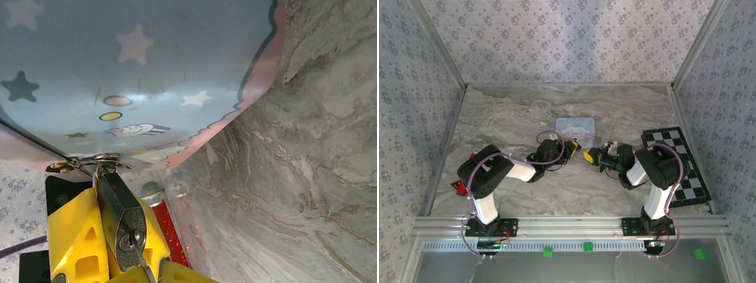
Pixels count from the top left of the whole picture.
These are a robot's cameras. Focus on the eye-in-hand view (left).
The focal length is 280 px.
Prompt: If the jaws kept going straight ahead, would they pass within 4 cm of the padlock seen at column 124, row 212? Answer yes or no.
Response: yes

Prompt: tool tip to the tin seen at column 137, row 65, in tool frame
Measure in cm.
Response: left: 0.4, up: 6.7, back: 0.7

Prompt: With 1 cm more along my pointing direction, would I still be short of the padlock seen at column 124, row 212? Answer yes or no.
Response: yes

